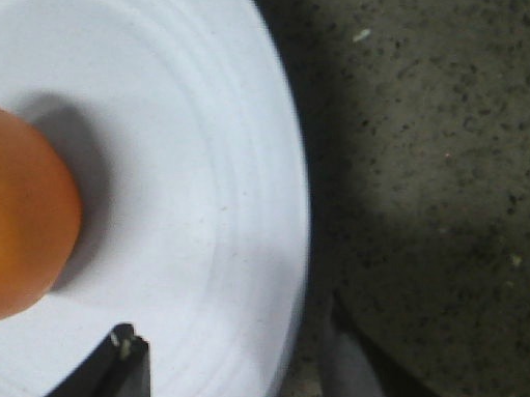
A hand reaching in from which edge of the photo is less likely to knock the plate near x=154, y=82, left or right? Right.
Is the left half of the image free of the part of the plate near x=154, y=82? No.
